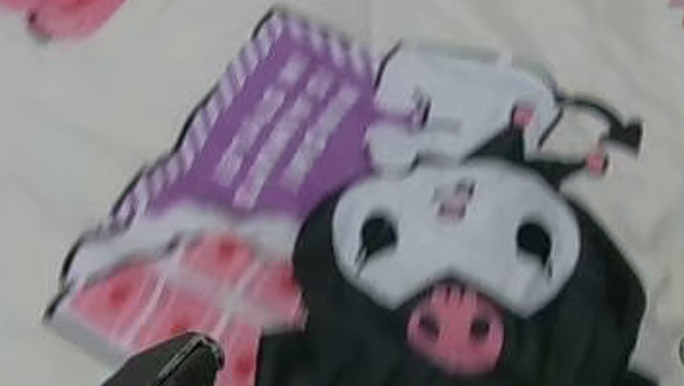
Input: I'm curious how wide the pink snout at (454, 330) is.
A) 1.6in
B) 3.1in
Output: A)
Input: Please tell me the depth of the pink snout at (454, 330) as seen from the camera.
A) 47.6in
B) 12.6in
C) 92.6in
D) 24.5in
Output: B)
